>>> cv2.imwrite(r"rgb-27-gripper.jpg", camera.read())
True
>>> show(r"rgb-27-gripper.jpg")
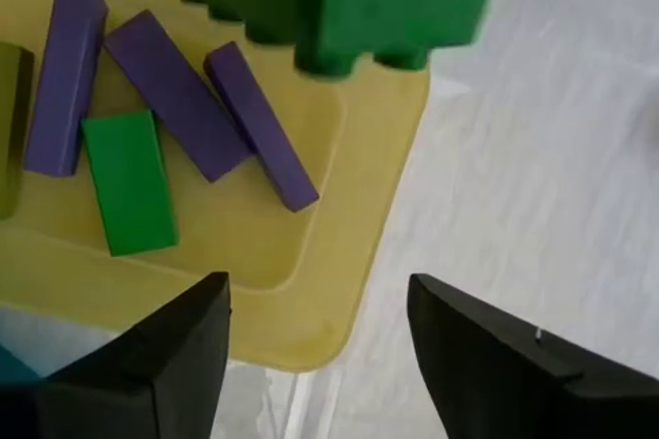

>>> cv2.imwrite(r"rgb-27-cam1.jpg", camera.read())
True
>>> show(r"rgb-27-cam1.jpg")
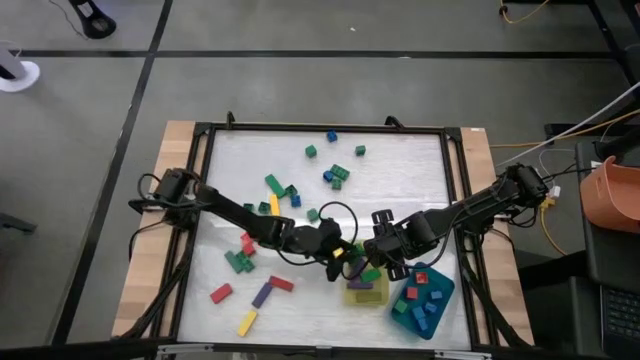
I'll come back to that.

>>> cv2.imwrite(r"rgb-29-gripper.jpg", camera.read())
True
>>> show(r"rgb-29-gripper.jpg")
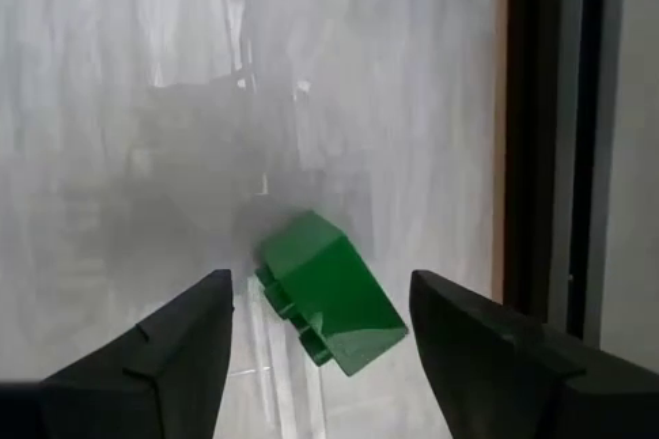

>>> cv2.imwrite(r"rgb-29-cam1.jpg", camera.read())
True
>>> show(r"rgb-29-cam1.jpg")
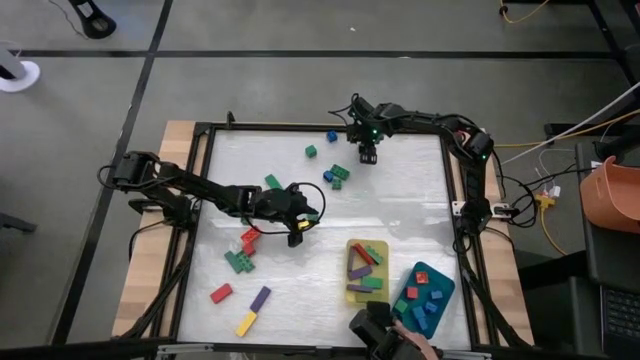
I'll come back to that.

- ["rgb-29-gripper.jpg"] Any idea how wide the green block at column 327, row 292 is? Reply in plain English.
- The green block at column 327, row 292 is approximately 2.4 cm in width.
